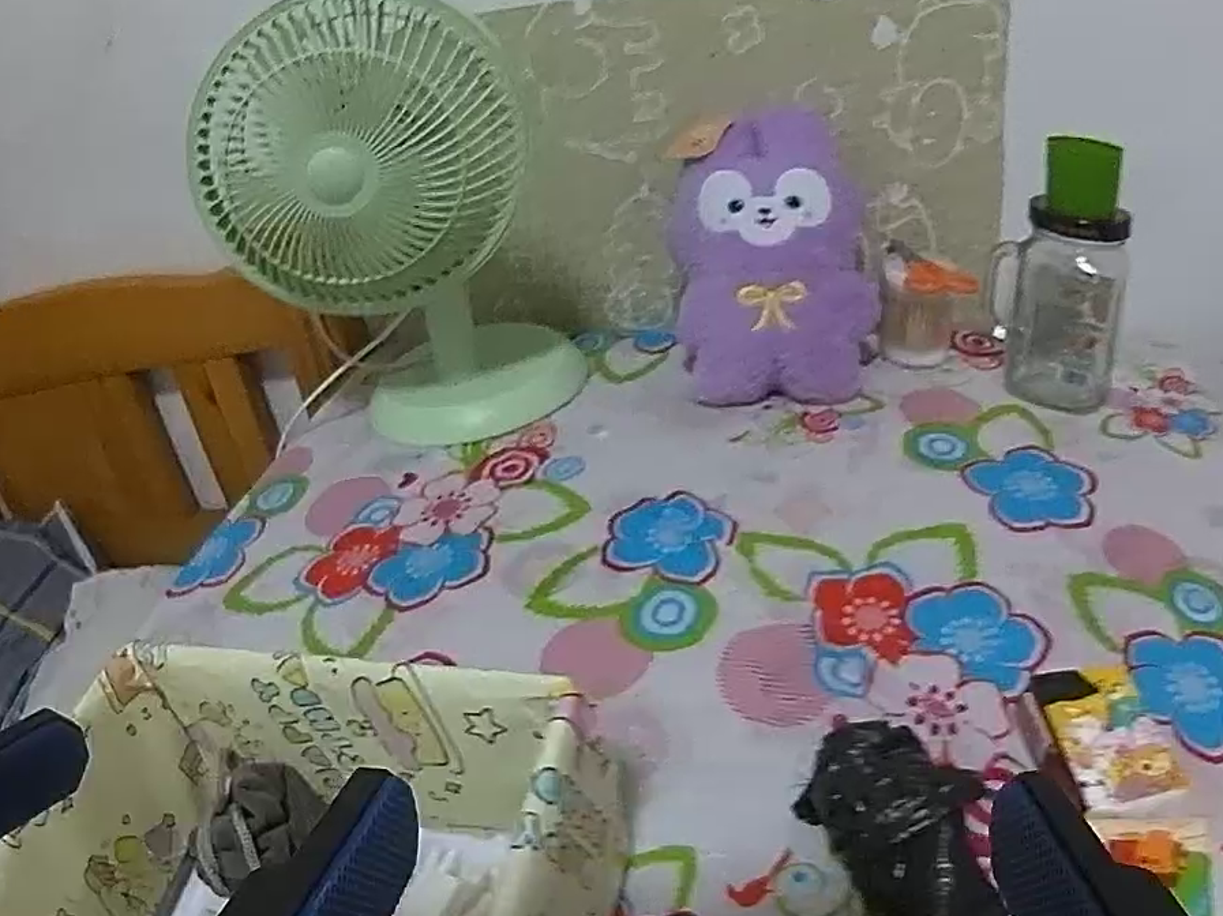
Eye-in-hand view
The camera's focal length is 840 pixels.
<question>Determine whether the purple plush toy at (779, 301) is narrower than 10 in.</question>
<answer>yes</answer>
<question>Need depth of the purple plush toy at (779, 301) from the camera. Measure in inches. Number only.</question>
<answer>21.2</answer>
